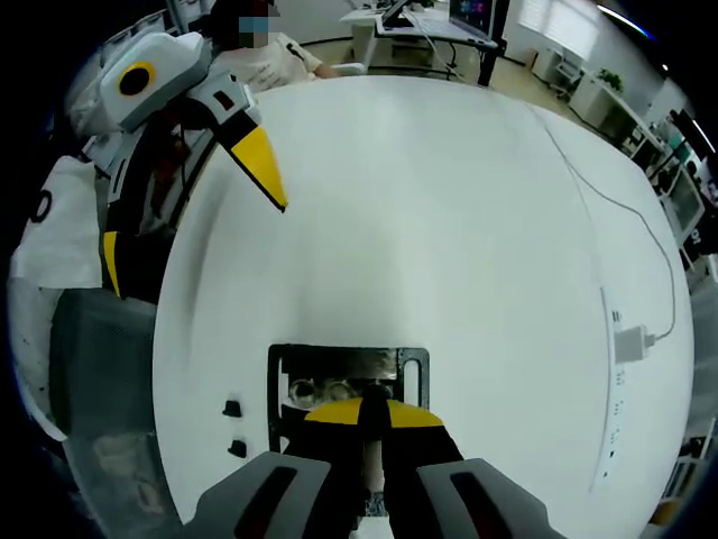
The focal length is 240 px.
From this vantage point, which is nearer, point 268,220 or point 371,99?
point 268,220

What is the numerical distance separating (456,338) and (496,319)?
4.5 centimetres

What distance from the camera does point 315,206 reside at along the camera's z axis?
24.0cm

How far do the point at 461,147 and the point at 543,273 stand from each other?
0.192 meters

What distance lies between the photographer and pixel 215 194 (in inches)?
10.13

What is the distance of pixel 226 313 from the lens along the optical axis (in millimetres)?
207

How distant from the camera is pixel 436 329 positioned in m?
0.197

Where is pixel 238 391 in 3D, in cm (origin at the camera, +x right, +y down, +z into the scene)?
(-12.2, 10.1, 18.3)

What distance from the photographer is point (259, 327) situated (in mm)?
202

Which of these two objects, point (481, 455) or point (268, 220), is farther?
point (268, 220)

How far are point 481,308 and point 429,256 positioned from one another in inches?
2.73

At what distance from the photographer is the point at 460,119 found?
28.8 cm

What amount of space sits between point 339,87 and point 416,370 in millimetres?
474

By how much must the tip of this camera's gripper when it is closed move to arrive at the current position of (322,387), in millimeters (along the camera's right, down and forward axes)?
(-34, 6, 17)

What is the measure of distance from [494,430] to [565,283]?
0.179 m

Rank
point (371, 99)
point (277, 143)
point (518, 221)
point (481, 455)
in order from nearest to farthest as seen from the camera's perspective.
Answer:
1. point (481, 455)
2. point (518, 221)
3. point (277, 143)
4. point (371, 99)

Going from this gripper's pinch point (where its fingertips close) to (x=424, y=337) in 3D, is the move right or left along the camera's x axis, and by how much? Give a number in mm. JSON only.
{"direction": "right", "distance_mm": 43}

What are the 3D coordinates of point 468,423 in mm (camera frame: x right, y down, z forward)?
(87, 122, 170)

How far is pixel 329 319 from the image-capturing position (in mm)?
203

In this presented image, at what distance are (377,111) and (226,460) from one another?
0.489m

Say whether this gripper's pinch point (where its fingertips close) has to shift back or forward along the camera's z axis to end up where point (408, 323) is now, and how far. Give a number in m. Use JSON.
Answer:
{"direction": "forward", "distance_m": 0.074}

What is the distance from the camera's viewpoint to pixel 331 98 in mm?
317

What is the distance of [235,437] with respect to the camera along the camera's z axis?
0.168m

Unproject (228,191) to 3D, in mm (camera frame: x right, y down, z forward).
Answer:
(-185, -122, 257)

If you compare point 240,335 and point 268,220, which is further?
point 268,220

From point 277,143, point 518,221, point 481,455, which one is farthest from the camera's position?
point 277,143

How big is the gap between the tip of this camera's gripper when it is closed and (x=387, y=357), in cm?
3.2
